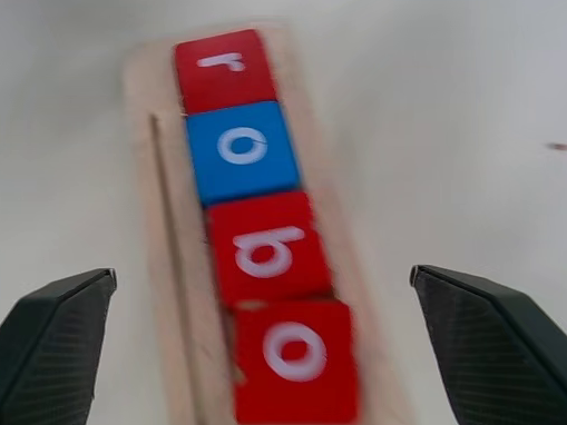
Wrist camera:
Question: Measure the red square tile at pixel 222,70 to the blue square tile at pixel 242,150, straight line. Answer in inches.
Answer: 1.3

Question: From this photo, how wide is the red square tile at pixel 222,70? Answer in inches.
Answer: 1.2

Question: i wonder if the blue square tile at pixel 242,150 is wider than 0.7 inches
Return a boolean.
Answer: true

